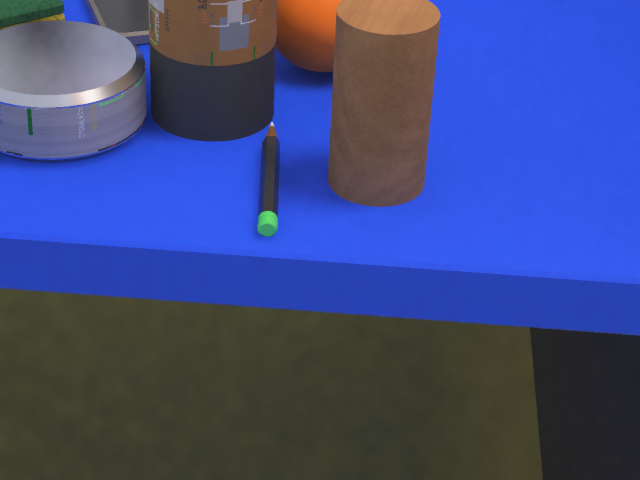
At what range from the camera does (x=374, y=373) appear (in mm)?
2050

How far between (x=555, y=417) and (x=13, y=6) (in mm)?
1207

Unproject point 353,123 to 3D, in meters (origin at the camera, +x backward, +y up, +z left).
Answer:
(-0.640, 0.050, -0.014)

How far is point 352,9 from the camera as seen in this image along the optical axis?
2.070 feet

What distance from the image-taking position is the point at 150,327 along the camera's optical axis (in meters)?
2.115

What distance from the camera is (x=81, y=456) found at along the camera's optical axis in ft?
6.183

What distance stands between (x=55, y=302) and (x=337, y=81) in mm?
1575

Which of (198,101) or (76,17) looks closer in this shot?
(198,101)

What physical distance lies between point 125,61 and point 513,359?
4.817 ft

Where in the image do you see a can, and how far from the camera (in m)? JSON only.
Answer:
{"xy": [68, 91], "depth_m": 0.662}

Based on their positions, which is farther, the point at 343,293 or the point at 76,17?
the point at 76,17

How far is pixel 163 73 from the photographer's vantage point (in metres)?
0.691

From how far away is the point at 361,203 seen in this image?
2.162 ft

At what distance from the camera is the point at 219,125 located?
2.284 ft

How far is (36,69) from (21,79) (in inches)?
0.45

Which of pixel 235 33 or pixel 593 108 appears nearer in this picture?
pixel 235 33

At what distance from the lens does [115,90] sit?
0.671 metres

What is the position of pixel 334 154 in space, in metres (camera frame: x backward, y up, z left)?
(-0.658, 0.038, -0.006)
